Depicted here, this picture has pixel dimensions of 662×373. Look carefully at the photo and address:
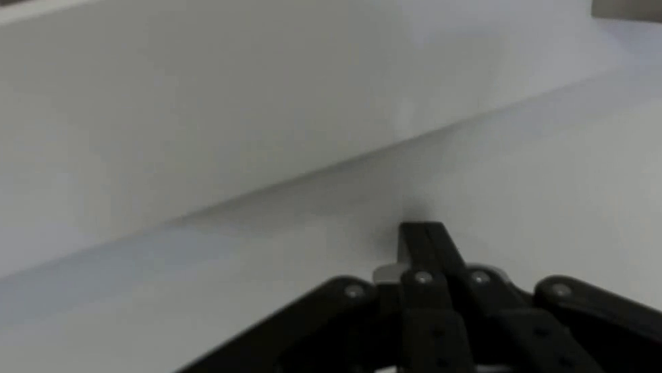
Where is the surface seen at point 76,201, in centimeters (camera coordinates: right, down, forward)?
(-7.3, 0.4, 14.1)

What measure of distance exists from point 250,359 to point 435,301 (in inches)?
1.79

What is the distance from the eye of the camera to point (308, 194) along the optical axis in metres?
0.160

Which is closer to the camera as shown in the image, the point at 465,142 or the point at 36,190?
the point at 36,190

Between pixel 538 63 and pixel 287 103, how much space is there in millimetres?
83

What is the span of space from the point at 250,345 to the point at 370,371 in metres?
0.038

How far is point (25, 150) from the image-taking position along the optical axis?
0.132m

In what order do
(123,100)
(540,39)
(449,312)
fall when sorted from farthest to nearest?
(540,39) > (123,100) > (449,312)

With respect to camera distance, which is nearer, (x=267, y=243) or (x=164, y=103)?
(x=164, y=103)

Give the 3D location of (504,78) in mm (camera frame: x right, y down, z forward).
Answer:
(56, -35, 161)

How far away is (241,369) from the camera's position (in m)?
0.092

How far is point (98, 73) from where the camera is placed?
5.11 inches

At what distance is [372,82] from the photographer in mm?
150

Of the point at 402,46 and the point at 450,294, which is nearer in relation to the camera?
the point at 450,294

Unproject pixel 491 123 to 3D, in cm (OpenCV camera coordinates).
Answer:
(5.4, -2.1, 16.7)

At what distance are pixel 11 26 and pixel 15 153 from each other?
3.3cm

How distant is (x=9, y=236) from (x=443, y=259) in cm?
12.3

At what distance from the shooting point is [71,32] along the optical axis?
124 millimetres

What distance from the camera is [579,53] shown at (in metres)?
0.163

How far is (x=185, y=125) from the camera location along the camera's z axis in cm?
14.1

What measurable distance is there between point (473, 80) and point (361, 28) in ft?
0.136

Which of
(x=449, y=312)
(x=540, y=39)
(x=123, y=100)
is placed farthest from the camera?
(x=540, y=39)

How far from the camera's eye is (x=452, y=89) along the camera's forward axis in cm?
15.7
